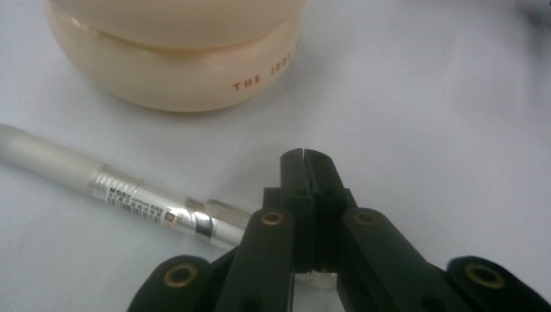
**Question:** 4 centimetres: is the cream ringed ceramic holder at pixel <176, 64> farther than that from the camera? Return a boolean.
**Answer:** True

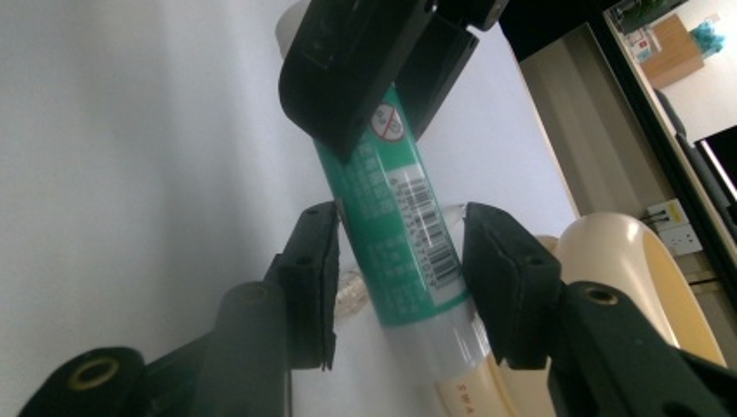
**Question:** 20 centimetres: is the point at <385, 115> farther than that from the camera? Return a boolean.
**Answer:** False

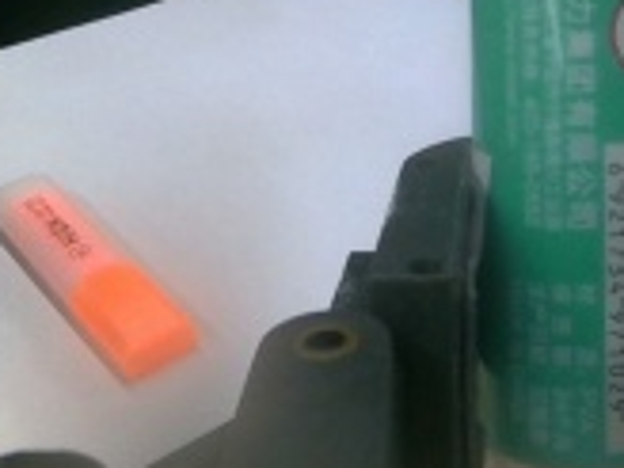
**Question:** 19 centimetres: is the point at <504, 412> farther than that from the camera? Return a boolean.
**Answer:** False

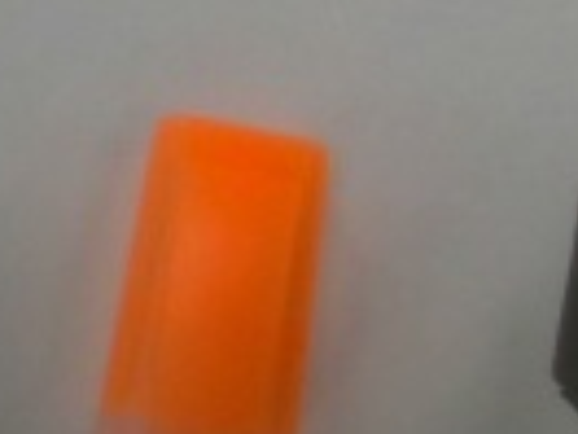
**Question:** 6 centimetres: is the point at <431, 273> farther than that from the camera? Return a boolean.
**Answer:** True

